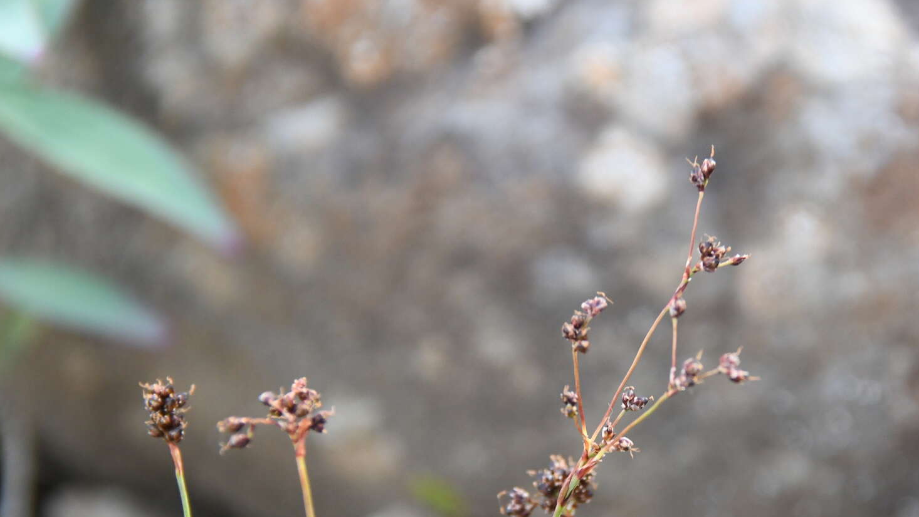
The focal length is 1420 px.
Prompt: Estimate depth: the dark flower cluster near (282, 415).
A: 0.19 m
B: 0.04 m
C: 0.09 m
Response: A

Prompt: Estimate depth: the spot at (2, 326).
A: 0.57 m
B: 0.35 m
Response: B

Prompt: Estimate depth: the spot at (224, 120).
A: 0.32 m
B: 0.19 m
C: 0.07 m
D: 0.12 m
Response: A

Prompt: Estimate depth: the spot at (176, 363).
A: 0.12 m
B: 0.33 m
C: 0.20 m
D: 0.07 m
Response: B

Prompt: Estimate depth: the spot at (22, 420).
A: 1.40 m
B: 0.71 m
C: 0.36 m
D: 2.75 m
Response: C

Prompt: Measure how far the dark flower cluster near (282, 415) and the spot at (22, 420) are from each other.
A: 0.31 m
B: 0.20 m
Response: B

